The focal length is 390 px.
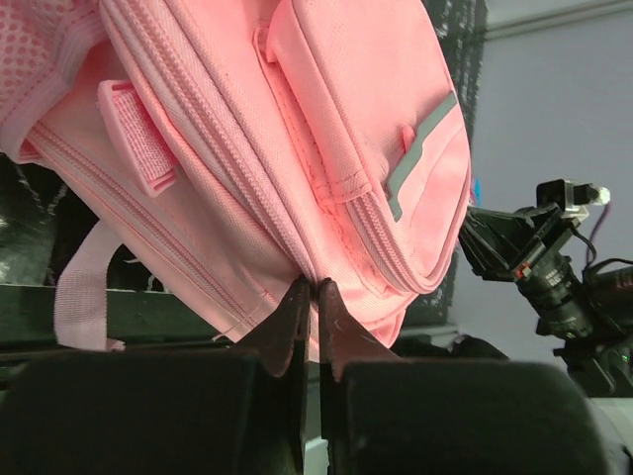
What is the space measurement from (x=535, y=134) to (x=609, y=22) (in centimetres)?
26.5

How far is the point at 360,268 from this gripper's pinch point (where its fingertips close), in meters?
0.022

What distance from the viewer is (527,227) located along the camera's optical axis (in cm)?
40.3

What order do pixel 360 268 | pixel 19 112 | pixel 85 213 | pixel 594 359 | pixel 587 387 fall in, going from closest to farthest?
pixel 587 387 < pixel 19 112 < pixel 360 268 < pixel 85 213 < pixel 594 359

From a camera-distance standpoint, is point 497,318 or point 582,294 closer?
point 582,294

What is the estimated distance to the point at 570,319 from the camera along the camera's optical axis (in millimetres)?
417

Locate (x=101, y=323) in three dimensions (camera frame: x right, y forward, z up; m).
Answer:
(-0.130, 0.230, -0.049)

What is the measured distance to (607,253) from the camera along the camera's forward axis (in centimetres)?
76.4

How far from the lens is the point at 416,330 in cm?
70.0

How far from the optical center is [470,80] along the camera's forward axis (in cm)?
82.8

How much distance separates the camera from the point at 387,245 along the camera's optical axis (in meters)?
0.147

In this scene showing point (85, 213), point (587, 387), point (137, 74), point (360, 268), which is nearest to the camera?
point (587, 387)

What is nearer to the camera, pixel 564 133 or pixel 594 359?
pixel 594 359

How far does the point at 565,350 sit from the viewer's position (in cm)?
44.3

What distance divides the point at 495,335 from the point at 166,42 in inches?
36.68

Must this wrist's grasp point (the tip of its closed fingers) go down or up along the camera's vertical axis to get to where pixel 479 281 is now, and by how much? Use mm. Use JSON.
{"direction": "down", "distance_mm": 74}

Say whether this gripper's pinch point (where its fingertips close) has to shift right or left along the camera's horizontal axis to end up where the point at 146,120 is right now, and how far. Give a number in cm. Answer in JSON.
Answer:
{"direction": "left", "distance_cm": 4.5}

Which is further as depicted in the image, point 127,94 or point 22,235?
point 22,235

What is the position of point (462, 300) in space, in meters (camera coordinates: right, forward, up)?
(0.342, 0.910, -0.140)

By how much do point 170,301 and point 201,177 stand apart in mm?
207

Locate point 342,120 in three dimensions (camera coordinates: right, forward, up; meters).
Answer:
(0.008, 0.129, 0.040)

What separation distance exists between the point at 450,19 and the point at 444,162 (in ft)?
1.828

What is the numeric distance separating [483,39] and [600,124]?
320 mm

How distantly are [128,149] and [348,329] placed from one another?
7.5 cm

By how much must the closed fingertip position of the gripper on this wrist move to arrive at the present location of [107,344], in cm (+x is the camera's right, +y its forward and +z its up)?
(-12.9, 8.9, -4.5)

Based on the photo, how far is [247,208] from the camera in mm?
115

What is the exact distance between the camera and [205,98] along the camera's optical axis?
10.0 cm
